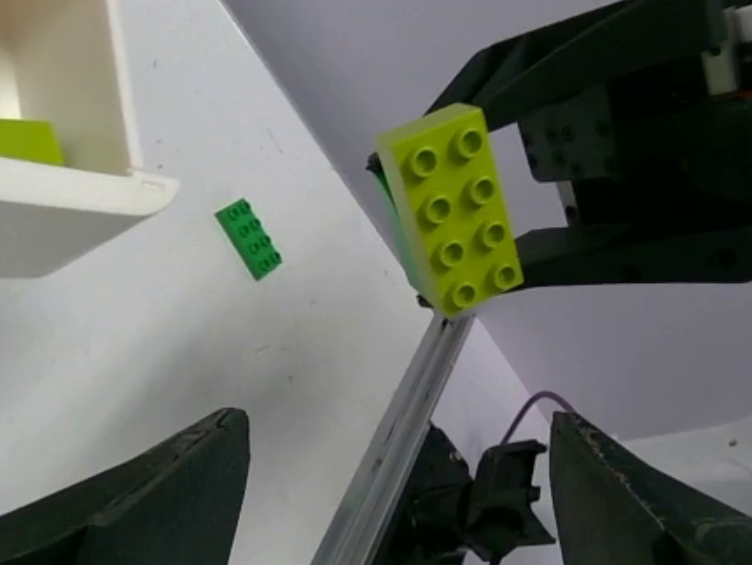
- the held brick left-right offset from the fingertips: right 1.5 cm
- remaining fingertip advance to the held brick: 9.5 cm
